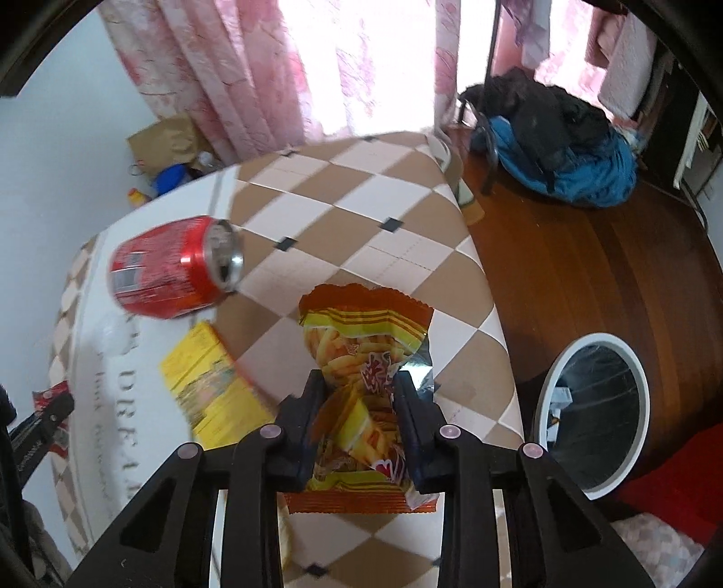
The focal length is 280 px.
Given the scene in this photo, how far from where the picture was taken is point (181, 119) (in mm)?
613

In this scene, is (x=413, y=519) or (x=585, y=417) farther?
(x=585, y=417)

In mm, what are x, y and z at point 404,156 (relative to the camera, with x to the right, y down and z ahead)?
(42, -140, 230)

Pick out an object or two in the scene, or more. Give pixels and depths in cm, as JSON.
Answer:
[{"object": "yellow chip bag", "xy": [361, 357], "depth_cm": 11.0}]

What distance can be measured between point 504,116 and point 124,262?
0.925 metres

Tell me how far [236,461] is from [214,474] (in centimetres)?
1.1

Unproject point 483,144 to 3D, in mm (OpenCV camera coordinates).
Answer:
(405, -529, 731)

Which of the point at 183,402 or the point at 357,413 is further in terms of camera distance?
the point at 183,402

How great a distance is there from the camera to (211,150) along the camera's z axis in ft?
2.212

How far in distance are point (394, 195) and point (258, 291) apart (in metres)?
0.130

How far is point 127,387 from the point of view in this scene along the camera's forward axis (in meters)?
0.180

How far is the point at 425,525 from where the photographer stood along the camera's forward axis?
124 mm

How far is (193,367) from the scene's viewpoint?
0.548 ft

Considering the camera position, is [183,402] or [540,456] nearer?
[540,456]

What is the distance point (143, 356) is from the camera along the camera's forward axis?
188 millimetres

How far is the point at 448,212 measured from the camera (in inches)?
7.92

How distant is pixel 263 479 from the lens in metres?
0.058

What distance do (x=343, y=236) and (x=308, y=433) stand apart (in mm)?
153
